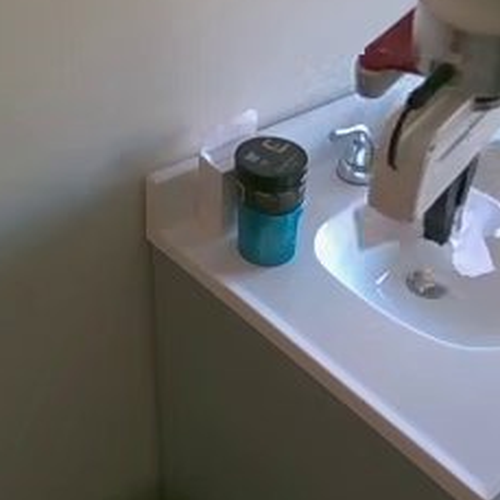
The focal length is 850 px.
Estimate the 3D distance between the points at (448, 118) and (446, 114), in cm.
0.3
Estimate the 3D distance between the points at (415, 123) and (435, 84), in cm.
2.8
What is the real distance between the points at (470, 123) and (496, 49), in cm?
7.7
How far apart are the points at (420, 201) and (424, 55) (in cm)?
9.6
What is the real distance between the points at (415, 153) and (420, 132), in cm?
1.4
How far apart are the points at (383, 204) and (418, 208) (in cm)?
2.4
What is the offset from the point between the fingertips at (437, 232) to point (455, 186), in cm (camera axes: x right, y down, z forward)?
0.8, -3.1, -6.1
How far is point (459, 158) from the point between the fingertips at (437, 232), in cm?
12.0
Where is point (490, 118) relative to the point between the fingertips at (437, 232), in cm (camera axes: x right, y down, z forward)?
3.1, -7.6, -9.3
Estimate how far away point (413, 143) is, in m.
0.544
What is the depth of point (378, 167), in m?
0.566
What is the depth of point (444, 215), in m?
0.683
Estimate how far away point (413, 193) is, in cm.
56.5
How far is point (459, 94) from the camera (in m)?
0.563
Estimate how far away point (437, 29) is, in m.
0.538
